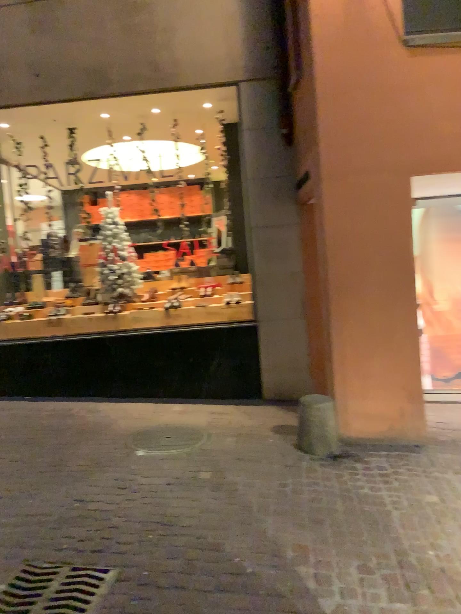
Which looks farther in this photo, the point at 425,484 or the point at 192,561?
the point at 425,484

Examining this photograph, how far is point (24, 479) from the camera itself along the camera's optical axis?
3441 millimetres

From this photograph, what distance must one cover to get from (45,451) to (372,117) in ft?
12.1

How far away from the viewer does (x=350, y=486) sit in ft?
11.1

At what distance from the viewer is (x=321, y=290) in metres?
4.25

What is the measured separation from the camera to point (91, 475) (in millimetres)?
3533

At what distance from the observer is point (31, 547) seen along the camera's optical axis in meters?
2.67

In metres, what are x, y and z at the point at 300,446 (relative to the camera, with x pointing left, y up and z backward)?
(-0.57, -1.18, -4.11)

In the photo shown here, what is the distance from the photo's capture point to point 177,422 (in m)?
4.73

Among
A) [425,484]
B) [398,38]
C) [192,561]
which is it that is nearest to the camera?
[192,561]

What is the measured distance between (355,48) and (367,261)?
1706 millimetres

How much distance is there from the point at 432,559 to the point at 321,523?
60 centimetres

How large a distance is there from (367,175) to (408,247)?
2.21 feet

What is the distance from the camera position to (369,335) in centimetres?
418

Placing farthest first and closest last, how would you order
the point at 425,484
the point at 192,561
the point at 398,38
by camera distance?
the point at 398,38
the point at 425,484
the point at 192,561

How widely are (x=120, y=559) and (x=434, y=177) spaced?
3529 millimetres

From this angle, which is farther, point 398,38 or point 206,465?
point 398,38

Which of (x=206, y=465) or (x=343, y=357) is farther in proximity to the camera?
(x=343, y=357)

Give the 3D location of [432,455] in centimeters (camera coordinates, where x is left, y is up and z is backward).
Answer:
(-156, -119, -391)

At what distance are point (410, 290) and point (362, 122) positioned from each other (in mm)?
1413

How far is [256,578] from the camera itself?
2396mm

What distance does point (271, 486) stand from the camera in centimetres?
336

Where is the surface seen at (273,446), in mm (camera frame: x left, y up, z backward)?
(-358, -1182, -4121)
